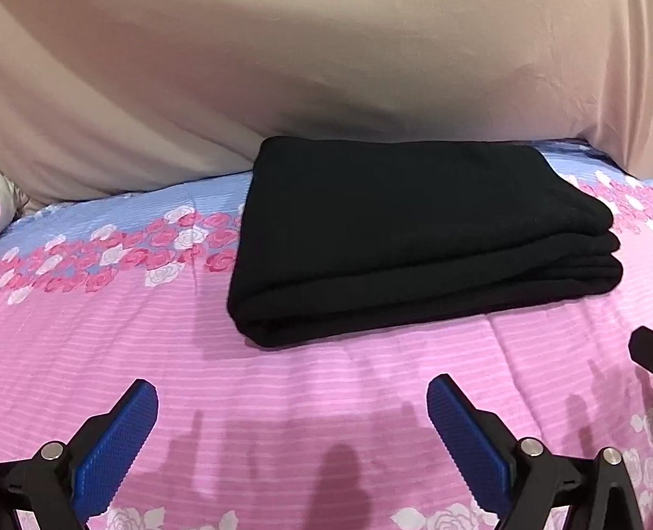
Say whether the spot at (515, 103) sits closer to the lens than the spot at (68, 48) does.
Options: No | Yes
No
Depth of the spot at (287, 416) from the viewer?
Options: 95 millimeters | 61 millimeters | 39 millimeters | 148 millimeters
148 millimeters
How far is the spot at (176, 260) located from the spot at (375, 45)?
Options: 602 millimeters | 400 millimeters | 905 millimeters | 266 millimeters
266 millimeters
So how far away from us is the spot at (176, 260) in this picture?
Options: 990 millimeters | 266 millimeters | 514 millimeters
266 millimeters
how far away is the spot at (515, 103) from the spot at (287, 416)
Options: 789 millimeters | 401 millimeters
401 millimeters
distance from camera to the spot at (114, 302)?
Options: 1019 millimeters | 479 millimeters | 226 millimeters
226 millimeters
